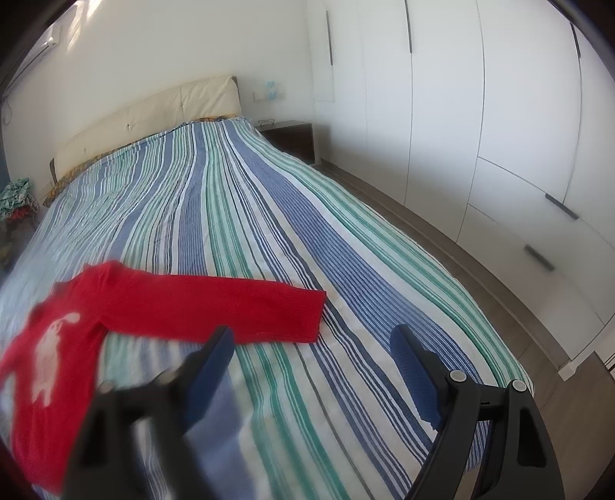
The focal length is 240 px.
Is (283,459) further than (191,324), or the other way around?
(191,324)

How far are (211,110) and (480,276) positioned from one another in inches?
76.11

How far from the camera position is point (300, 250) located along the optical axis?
35.5 centimetres

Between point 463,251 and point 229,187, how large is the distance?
1056 mm

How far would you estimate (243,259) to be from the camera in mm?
359

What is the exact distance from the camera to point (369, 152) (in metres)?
1.399

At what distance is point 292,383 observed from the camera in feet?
0.682

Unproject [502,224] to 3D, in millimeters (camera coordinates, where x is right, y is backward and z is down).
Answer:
(789, -718, -160)

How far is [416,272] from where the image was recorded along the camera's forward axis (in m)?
0.285

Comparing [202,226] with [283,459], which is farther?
[202,226]

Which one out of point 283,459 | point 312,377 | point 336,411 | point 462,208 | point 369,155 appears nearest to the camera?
point 283,459

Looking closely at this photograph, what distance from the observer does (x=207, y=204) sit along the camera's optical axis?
517 millimetres

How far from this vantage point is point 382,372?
202 mm

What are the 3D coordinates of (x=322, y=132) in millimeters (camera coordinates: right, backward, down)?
(107, -1841, -1137)

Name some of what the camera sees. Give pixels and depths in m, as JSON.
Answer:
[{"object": "cream headboard", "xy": [154, 115], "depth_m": 1.149}, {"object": "bedside cabinet", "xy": [296, 139], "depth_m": 1.601}]

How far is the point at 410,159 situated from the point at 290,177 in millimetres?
875

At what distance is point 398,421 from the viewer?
0.531ft

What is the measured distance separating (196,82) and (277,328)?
6.009ft
